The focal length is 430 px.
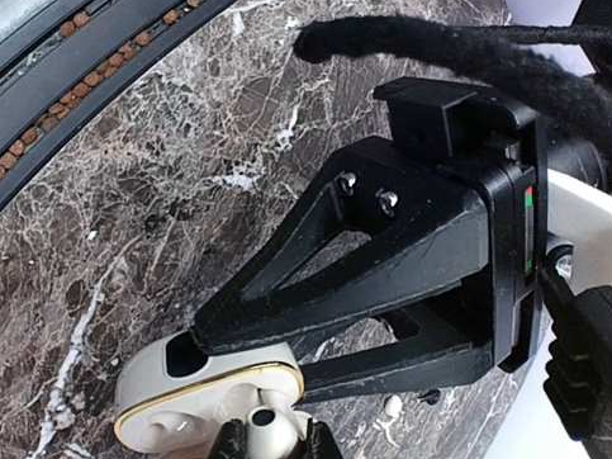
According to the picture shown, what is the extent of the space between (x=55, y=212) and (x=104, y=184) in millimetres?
29

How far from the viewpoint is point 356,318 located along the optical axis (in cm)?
10.8

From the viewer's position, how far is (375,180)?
126mm

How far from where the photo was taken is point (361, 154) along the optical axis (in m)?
0.138

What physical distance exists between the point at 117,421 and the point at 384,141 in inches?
4.74

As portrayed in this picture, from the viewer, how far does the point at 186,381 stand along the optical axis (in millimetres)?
102

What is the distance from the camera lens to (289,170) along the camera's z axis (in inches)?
10.68

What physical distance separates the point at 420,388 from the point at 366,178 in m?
0.067

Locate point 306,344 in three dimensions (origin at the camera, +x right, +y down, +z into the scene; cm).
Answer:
(0.0, 3.8, 14.0)

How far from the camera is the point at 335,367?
0.407ft

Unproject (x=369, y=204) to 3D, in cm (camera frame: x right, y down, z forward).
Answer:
(1.9, -0.7, 12.8)

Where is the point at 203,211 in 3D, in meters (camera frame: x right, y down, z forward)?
(-0.057, -0.010, 0.236)

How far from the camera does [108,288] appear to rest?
206mm

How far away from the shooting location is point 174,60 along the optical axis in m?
0.211

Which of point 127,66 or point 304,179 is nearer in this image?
point 127,66

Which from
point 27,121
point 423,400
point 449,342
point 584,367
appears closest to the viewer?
point 584,367

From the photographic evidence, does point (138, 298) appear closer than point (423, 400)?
Yes

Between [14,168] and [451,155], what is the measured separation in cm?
18.4

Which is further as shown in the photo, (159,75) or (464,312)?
(159,75)

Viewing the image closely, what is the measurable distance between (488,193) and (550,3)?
505 millimetres

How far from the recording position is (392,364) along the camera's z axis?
0.395ft

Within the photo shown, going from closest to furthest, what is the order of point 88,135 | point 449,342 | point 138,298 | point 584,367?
point 584,367
point 449,342
point 88,135
point 138,298

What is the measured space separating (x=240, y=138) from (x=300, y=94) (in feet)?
0.179
